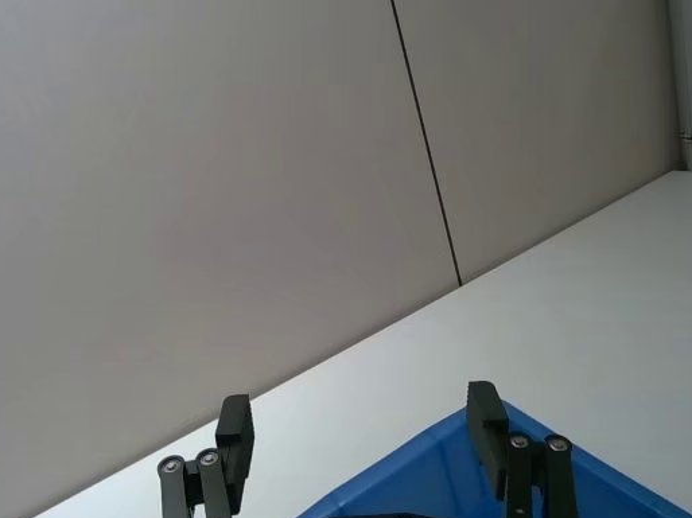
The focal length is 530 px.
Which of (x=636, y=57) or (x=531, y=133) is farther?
(x=636, y=57)

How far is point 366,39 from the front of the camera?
0.54m

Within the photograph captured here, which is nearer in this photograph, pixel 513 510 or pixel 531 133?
pixel 513 510

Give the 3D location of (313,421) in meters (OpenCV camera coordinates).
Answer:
(-0.030, 0.148, 0.493)

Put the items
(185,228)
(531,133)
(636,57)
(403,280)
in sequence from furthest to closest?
1. (636,57)
2. (531,133)
3. (403,280)
4. (185,228)

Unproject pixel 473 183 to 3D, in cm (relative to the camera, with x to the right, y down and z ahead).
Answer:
(15.3, -9.1, 63.8)

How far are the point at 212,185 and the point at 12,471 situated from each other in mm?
302

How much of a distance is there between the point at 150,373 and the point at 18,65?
289 millimetres

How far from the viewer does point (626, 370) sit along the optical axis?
1.492 ft

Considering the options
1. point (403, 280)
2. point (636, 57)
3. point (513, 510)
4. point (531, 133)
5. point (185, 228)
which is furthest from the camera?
point (636, 57)

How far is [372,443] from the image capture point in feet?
1.48

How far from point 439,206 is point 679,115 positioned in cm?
43.8

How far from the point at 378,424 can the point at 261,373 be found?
148 mm

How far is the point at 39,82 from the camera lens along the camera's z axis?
413 mm

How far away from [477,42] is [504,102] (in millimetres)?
81

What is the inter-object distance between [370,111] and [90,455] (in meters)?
0.43

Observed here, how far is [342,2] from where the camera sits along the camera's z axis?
0.52 metres

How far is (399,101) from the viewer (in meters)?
0.57

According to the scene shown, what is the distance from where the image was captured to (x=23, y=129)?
413mm

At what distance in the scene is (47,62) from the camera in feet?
1.35

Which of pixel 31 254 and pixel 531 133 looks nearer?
pixel 31 254

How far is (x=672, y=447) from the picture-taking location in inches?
14.85

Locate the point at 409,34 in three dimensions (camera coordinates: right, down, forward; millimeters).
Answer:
(69, -242, 560)
